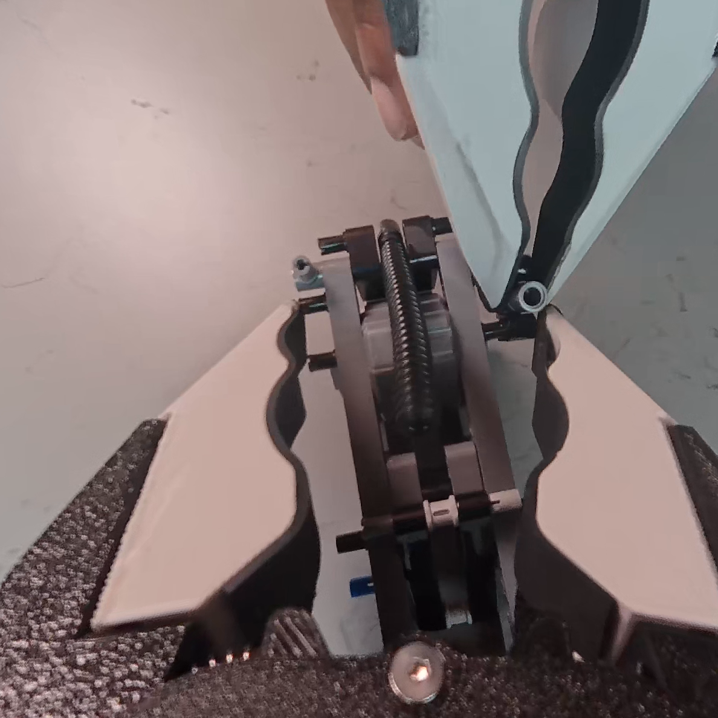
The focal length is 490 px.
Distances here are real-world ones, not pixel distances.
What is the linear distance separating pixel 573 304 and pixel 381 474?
104mm

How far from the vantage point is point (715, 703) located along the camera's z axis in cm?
4.8

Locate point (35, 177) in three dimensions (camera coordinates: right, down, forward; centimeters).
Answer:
(-12.6, -7.3, 21.7)

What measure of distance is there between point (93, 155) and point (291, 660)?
223 millimetres

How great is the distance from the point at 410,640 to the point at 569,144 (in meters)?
0.10

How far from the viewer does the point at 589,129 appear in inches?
3.80

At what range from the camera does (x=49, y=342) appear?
0.655 ft

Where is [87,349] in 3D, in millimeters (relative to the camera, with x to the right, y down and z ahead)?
(-97, -4, 197)

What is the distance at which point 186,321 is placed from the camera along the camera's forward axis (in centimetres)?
19.5

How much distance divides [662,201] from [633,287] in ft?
0.13

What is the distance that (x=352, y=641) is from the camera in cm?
16.0

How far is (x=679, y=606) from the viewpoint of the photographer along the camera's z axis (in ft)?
0.19

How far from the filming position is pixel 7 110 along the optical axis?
8.94 inches

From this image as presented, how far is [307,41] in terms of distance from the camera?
0.716ft

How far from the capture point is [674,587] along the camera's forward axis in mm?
59

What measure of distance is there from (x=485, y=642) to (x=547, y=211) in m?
0.11

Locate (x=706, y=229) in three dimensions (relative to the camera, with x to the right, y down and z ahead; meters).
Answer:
(0.139, -0.051, 0.175)
